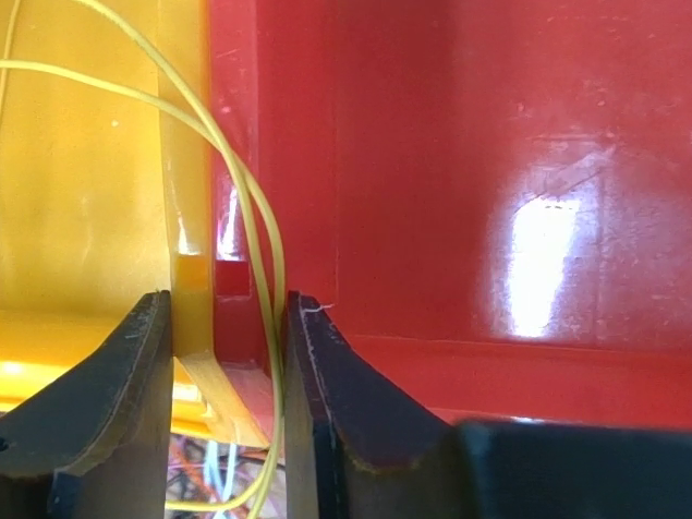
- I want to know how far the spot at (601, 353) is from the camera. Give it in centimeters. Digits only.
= 20.7
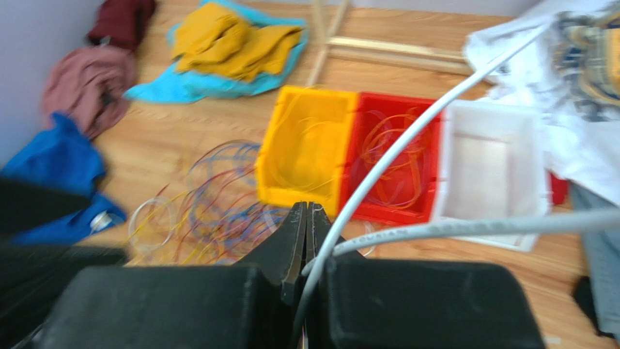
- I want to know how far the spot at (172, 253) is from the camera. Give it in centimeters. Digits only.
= 50.3
